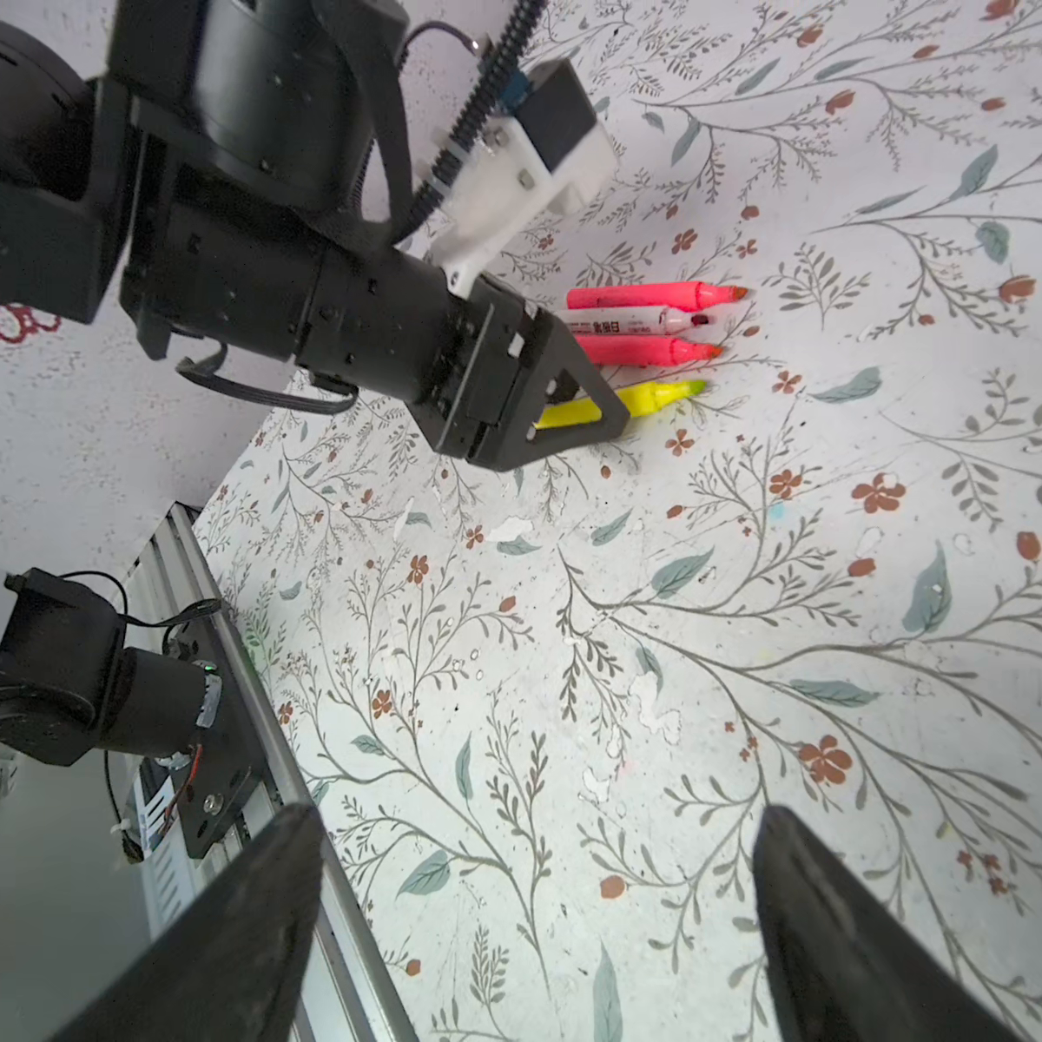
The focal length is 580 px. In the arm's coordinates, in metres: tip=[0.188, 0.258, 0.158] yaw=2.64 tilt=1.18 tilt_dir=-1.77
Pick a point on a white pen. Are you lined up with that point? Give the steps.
White pen: at (639, 327)
Going straight down, the gripper lands at: (789, 890)
Offset right in the picture ≈ -0.013 m
Offset up in the picture ≈ 0.253 m
Picture right, in the arm's axes = (cos(yaw), sin(yaw)) = (cos(2.64), sin(2.64)) = (-0.877, 0.481)
Picture up, in the arm's axes = (-sin(yaw), cos(yaw)) = (-0.481, -0.877)
Move = offset right × picture right + offset up × picture up = -0.013 × (-0.877, 0.481) + 0.253 × (-0.481, -0.877) = (-0.110, -0.228) m
Target = tip + move = (0.188, 0.258) + (-0.110, -0.228) = (0.078, 0.030) m
Length of the move = √((-0.110)² + (-0.228)²) = 0.253 m
Lined up (within 0.02 m)? 0.253 ≥ 0.02, so no
